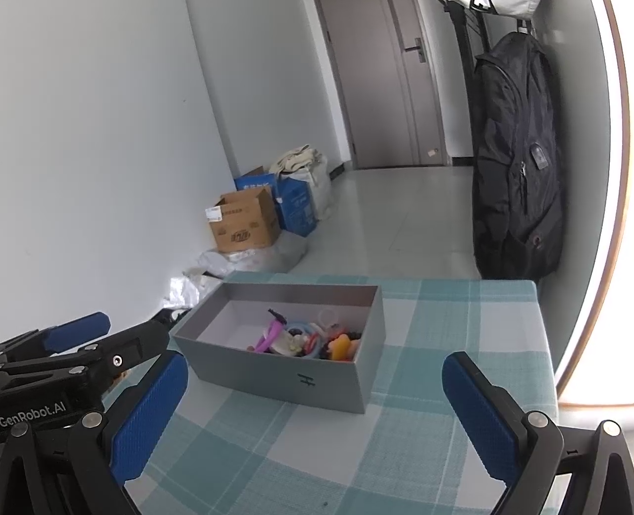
Comparing pixel (466, 128) with the box @ (279, 374), the nearer to the camera is the box @ (279, 374).
Of pixel (521, 326) and pixel (317, 62), the one in front from the camera's view is pixel (521, 326).
Measured from the camera, pixel (382, 147) is 97.0 inches away.
The depth of pixel (325, 463) is 7.3 inches.
Pixel (443, 116) sits 82.2 inches from the camera.
The distance separating the box @ (279, 374) and pixel (521, 326) is roughly 9.2 inches.
Pixel (209, 327) is at a depth of 12.4 inches.
